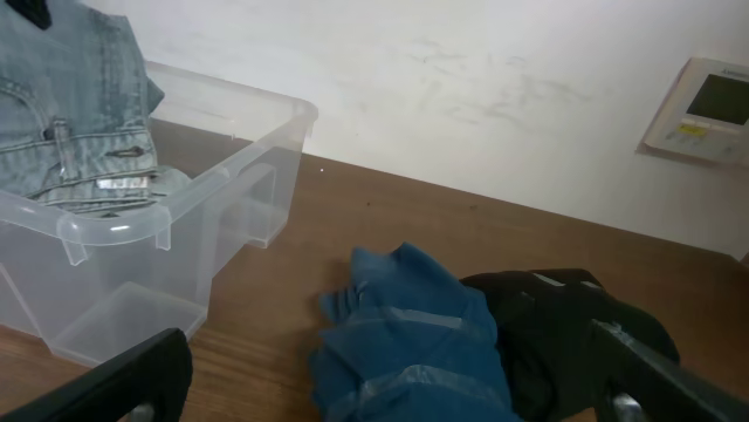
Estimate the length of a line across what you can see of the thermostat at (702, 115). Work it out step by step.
Real size ≈ 12.9 cm
Endpoints: (693, 156), (716, 60)
Size in pixels = √((716 − 693)² + (156 − 60)²) = 99 px
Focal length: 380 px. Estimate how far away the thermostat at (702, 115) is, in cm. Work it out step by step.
Depth = focal length × real size / size in pixels = 380 × 12.9 / 99 = 49.5 cm
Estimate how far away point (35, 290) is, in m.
0.209
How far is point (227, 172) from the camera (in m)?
0.235
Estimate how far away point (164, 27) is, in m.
0.574
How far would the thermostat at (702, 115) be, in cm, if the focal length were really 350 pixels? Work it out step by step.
Depth = focal length × real size / size in pixels = 350 × 12.9 / 99 = 45.6 cm
